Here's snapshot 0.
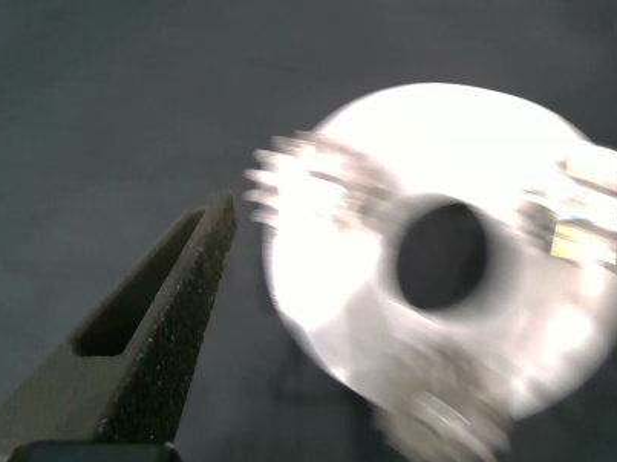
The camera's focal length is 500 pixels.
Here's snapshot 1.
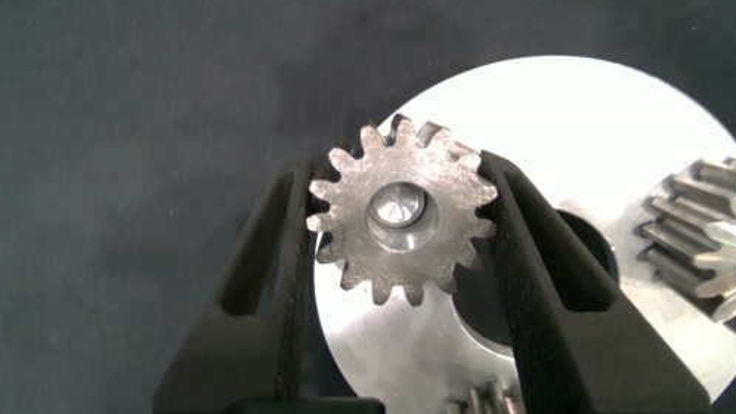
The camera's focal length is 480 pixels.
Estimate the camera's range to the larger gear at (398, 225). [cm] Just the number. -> 11
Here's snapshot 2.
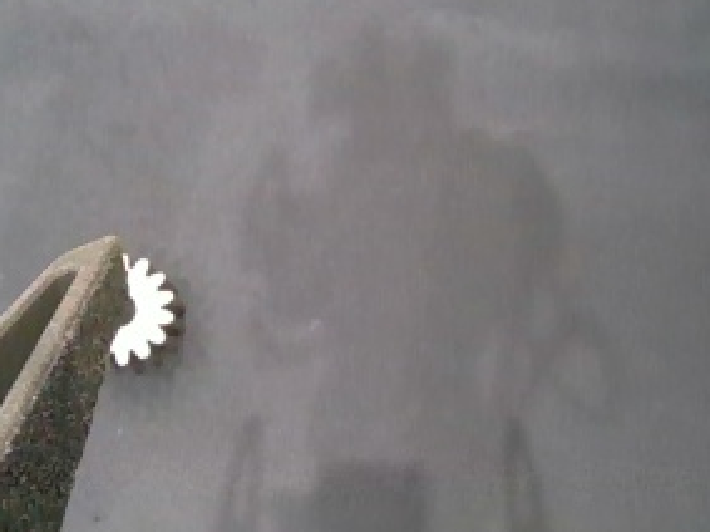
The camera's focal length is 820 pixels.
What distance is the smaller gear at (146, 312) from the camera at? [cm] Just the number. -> 31
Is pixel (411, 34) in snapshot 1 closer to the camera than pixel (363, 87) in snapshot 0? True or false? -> True.
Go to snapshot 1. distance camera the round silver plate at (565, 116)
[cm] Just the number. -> 14
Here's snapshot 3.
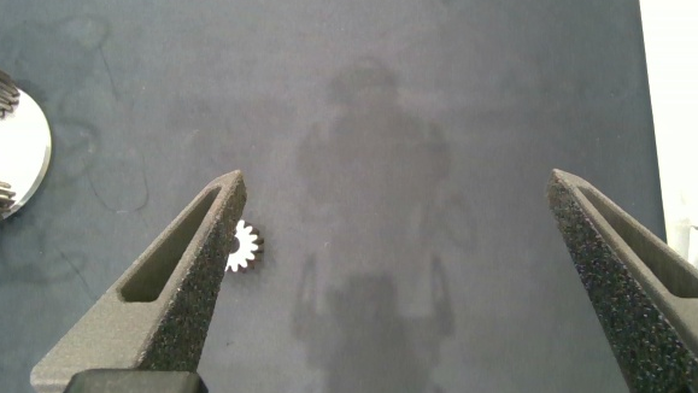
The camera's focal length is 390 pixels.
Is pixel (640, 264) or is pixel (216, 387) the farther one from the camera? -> pixel (216, 387)
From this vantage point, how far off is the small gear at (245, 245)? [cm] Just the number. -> 31
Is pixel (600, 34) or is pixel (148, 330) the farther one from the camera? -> pixel (600, 34)
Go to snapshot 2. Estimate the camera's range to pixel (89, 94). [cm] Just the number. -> 36
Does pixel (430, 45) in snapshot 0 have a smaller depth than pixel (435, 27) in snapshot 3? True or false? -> True.
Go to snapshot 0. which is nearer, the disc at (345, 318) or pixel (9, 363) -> disc at (345, 318)
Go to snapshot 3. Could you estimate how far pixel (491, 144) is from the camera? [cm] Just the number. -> 35
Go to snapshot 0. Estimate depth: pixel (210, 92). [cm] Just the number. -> 22
